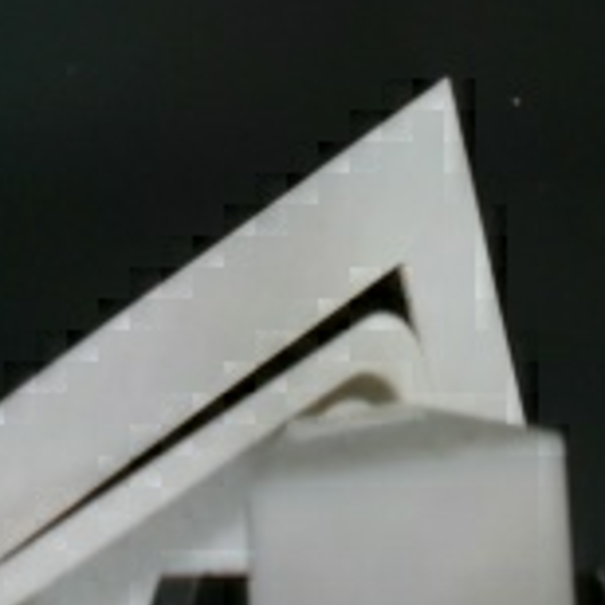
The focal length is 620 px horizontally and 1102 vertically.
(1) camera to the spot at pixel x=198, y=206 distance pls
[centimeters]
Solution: roughly 18.8 cm
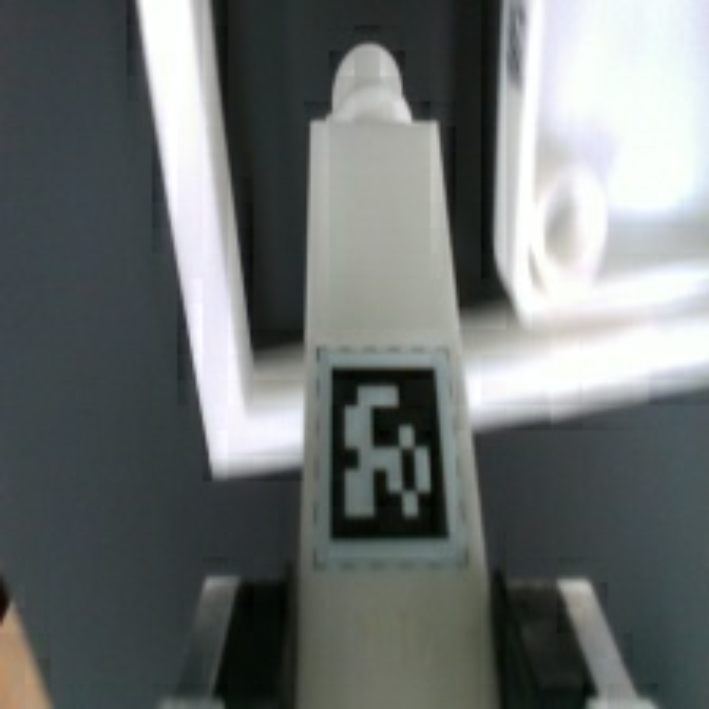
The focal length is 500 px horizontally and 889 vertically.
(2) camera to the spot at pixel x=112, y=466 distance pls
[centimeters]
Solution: roughly 27.6 cm
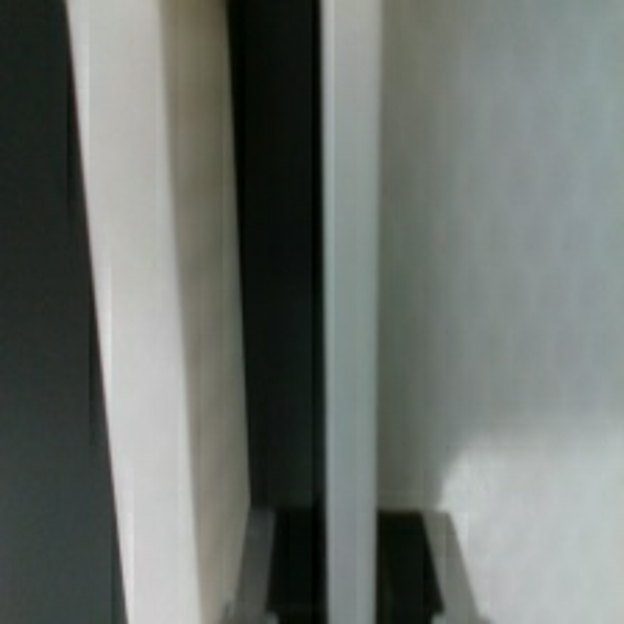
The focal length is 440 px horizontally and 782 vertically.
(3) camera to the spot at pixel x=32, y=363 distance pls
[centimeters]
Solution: roughly 14.2 cm
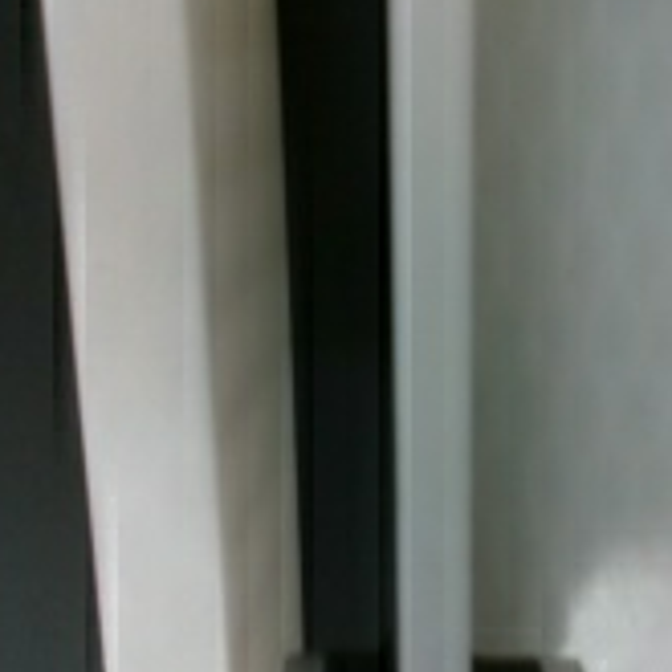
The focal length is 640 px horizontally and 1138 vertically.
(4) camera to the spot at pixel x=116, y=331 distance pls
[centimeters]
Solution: roughly 9.1 cm
